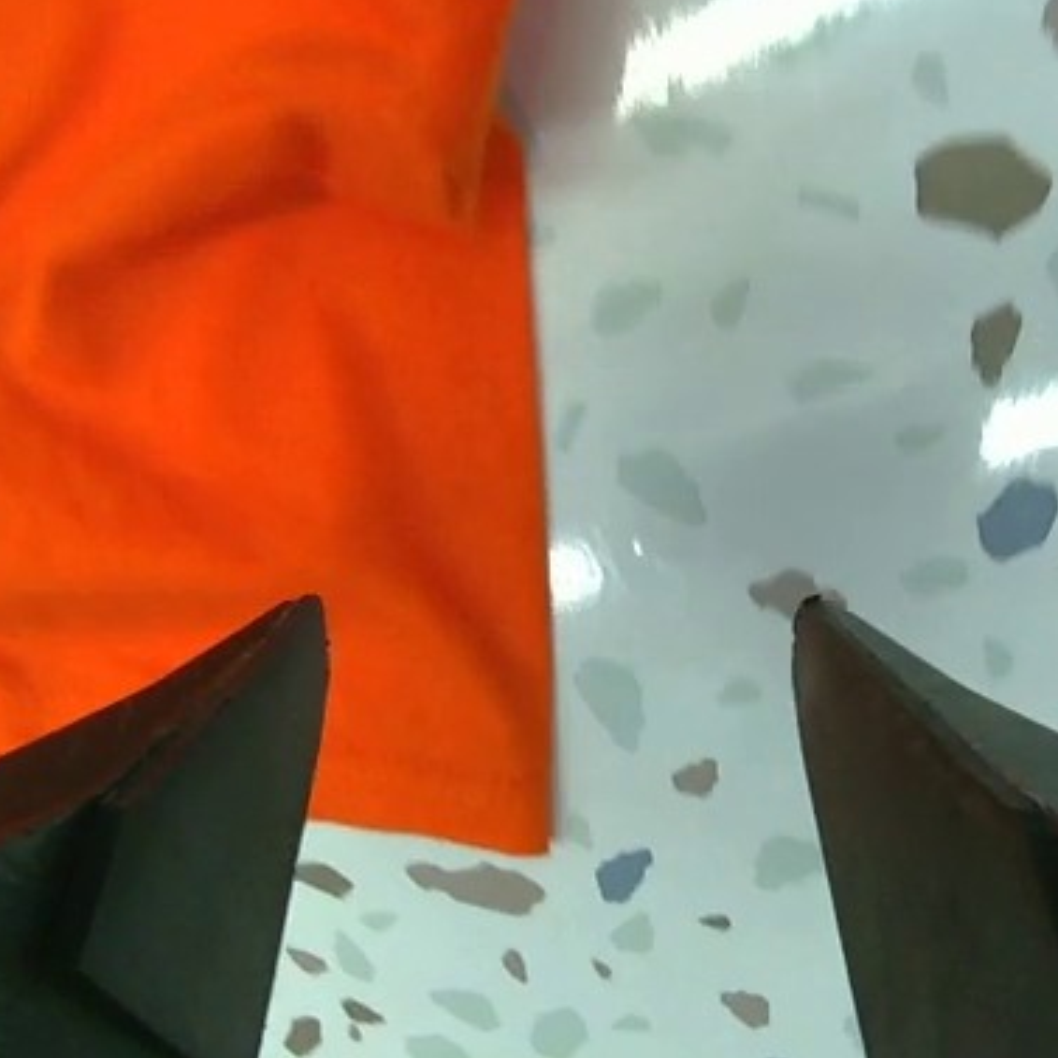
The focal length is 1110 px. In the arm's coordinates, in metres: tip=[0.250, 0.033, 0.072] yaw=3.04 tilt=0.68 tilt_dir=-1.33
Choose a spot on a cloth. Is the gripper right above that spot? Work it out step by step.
Cloth: at (85, 183)
Going straight down, the gripper lands at: (647, 510)
Offset right in the picture ≈ -0.105 m
Offset up in the picture ≈ 0.061 m
Picture right, in the arm's axes = (cos(yaw), sin(yaw)) = (cos(3.04), sin(3.04)) = (-0.995, 0.101)
Picture up, in the arm's axes = (-sin(yaw), cos(yaw)) = (-0.101, -0.995)
Move = offset right * picture right + offset up * picture up = -0.105 * (-0.995, 0.101) + 0.061 * (-0.101, -0.995) = (0.098, -0.071) m
New position = tip + move = (0.250, 0.033) + (0.098, -0.071) = (0.348, -0.038) m
Distance to move = sqrt(0.098^2 + (-0.071)^2) = 0.121 m
Lined up (within 0.02 m)? 0.121 >= 0.02, so no
